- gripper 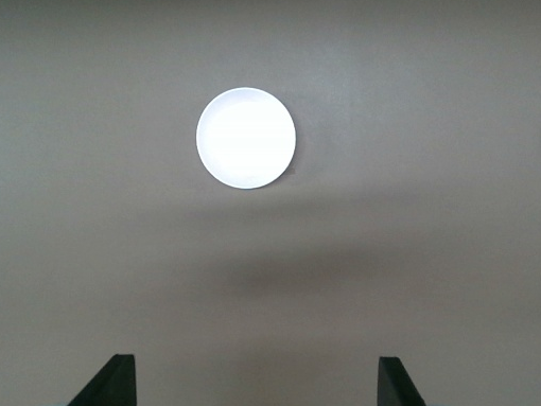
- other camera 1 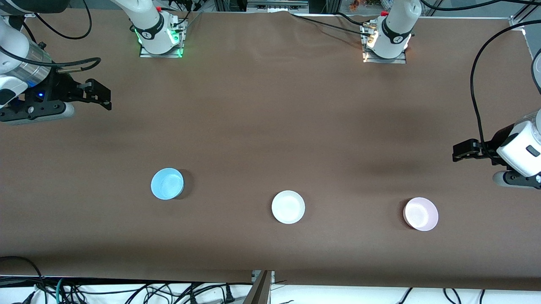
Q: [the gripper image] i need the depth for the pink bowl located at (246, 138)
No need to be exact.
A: ~20 inches
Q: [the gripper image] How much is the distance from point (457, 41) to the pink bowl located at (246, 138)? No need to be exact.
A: ~11 inches
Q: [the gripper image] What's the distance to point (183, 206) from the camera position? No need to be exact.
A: ~22 inches
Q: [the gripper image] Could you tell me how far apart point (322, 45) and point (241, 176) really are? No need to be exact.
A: ~7 inches
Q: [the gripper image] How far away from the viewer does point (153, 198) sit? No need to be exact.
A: ~22 inches
